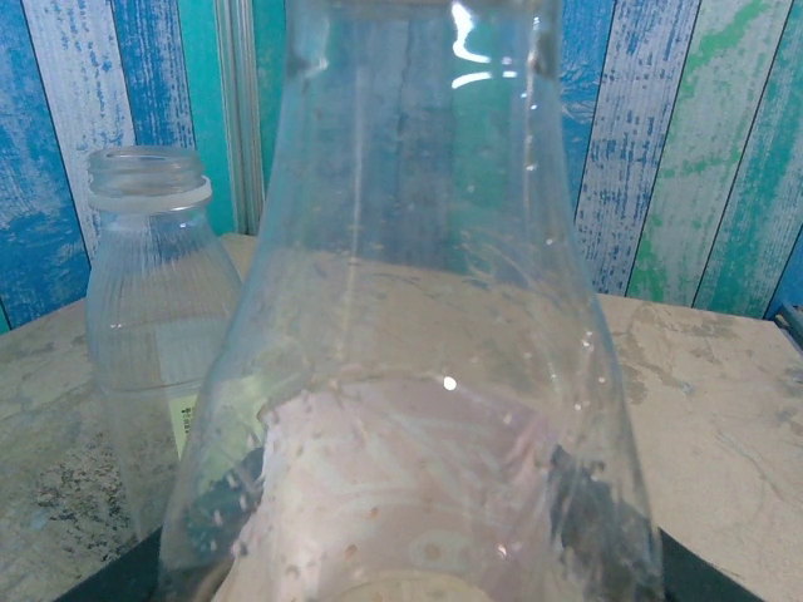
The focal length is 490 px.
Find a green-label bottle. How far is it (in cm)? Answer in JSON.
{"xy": [144, 326], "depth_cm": 17.2}
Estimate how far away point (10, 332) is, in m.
0.437
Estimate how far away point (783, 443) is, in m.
0.352
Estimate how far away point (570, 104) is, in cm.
57.1
